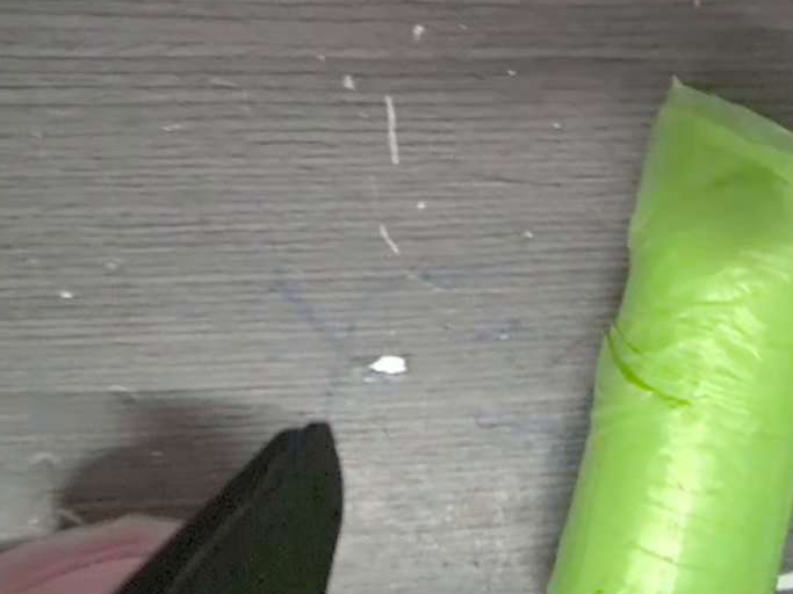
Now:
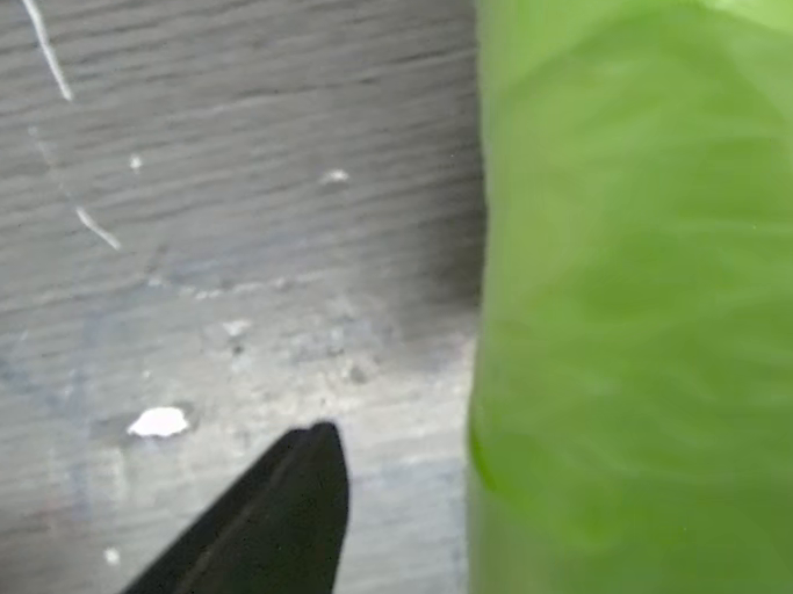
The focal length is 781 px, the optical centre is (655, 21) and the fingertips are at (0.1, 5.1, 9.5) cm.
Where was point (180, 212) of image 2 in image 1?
[437, 238]
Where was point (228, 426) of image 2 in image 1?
[426, 375]
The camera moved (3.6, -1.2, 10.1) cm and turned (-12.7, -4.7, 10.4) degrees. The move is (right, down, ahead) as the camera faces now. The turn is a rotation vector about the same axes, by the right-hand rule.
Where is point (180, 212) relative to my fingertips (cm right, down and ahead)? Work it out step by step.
Same point in image 1: (437, 238)
Lens distortion: small
With the camera's turn undone = (437, 238) rotated by (12.7, 4.7, -10.4) degrees = (537, 86)
Shift in x = 537 − 180 = 357 px
Pixels from centre = 537 − 655 = -118 px
Depth = (focal length × move right − pixels from centre × move ahead) ÷ shift = (781 × 3.6 − (-118) × 10.1) ÷ 357 = (2811.6 − (-1191.8)) ÷ 357 = 4003.4 ÷ 357 = 11.2 cm
Right of the camera = (x − centre x) × depth ÷ focal length = (180 − 655) × 11.2 ÷ 781 = -6.8 cm
Down from the camera = (y − centre y) × depth ÷ focal length = (212 − 21) × 11.2 ÷ 781 = 2.7 cm
Offset = (right, down, depth) − fingertips = (-6.8, 2.7, 11.2) − (0.1, 5.1, 9.5) = (-6.9, -2.4, 1.7) cm
If I closed now, would that point be between the fingertips? no
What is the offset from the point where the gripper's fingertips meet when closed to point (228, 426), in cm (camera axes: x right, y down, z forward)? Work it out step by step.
Same point in image 1: (426, 375)
Lens distortion: small
With the camera's turn undone = (426, 375) rotated by (12.7, 4.7, -10.4) degrees = (554, 205)
Shift in x = 554 − 228 = 326 px
Pixels from centre = 554 − 655 = -101 px
Depth = (focal length × move right − pixels from centre × move ahead) ÷ shift = (781 × 3.6 − (-101) × 10.1) ÷ 326 = (2811.6 − (-1020.1)) ÷ 326 = 3831.7 ÷ 326 = 11.8 cm
Right of the camera ≈ -6.5 cm
Down from the camera ≈ 5.7 cm
Offset = (right, down, depth) − fingertips = (-6.5, 5.7, 11.8) − (0.1, 5.1, 9.5) = (-6.6, 0.6, 2.3) cm
If I closed now, would that point be between the fingertips? no
